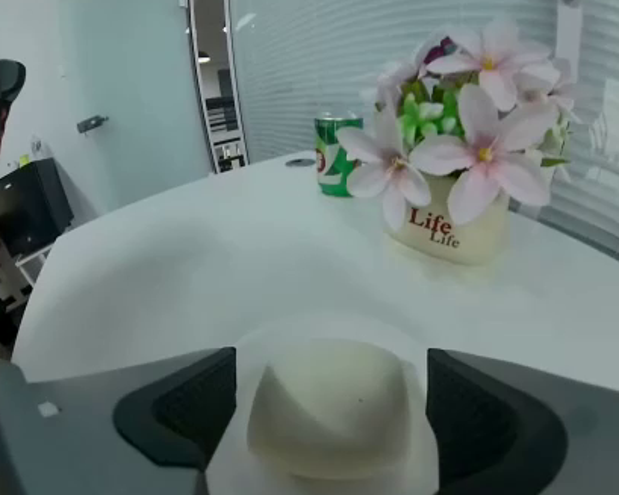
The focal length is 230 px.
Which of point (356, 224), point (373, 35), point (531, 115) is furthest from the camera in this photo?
point (373, 35)

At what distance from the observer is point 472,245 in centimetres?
17.0

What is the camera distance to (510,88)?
8.2 cm

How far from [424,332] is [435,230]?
9.2 centimetres

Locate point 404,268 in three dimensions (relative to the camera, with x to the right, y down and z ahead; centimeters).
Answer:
(8.5, 1.9, 19.2)

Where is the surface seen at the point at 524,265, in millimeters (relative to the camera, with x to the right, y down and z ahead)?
(214, 20, 172)

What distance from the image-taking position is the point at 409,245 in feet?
0.700

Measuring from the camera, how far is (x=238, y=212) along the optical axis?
31.2 centimetres

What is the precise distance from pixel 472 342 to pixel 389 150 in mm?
140

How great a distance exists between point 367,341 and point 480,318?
3.56 inches

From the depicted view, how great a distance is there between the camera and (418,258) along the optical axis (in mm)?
201

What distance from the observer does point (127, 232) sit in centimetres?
29.9

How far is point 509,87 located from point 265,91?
2.794ft

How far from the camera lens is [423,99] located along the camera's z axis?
12.1cm

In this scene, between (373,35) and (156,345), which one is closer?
(156,345)

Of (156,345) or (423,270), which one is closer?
(156,345)

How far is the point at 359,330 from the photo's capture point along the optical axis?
0.138 metres

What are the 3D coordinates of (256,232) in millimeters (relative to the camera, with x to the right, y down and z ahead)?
(-62, -17, 264)

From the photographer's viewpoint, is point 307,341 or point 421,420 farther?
point 307,341

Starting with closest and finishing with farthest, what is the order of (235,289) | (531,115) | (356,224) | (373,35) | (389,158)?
(531,115), (389,158), (235,289), (356,224), (373,35)

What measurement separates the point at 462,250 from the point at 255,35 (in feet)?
3.125

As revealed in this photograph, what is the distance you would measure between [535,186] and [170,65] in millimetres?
2039

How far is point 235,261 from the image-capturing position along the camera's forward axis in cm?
22.4
